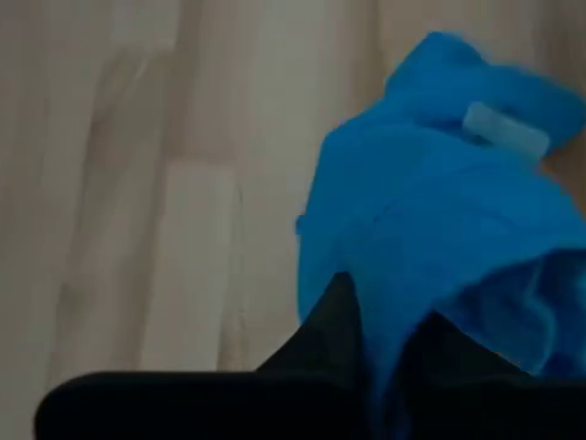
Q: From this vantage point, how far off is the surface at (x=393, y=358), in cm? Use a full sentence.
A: The surface at (x=393, y=358) appears at a camera distance of 7.7 centimetres.
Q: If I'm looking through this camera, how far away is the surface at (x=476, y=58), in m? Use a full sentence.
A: In camera coordinates, the surface at (x=476, y=58) has a depth of 0.233 metres.
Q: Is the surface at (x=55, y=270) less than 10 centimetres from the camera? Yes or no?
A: no
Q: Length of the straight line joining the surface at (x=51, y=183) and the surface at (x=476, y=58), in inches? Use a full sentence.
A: The distance separating the surface at (x=51, y=183) and the surface at (x=476, y=58) is roughly 10.5 inches.
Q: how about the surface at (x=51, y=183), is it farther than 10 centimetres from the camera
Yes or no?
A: yes
